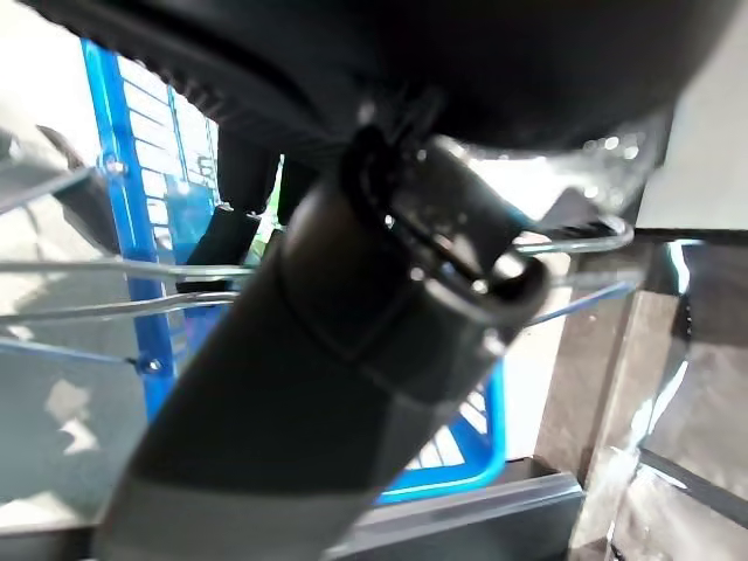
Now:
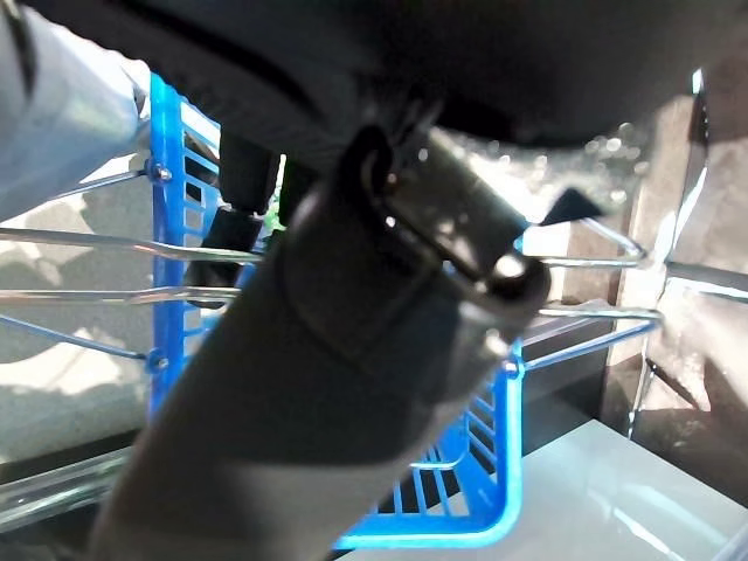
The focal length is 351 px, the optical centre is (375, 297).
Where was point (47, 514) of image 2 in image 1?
out of view
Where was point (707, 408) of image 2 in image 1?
out of view
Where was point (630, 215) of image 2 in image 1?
[607, 398]
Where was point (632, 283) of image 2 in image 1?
[604, 465]
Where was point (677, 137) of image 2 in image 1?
[660, 331]
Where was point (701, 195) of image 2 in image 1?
[681, 389]
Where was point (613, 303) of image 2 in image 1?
[582, 482]
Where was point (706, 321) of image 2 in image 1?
[676, 521]
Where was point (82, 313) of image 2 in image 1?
[21, 414]
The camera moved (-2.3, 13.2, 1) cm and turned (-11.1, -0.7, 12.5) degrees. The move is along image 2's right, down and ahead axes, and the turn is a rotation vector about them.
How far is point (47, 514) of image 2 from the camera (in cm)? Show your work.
In image 1: out of view, so can't triangulate
Depth ≈ 39.1 cm
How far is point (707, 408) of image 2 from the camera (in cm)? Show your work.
In image 1: out of view, so can't triangulate
Depth ≈ 85.4 cm
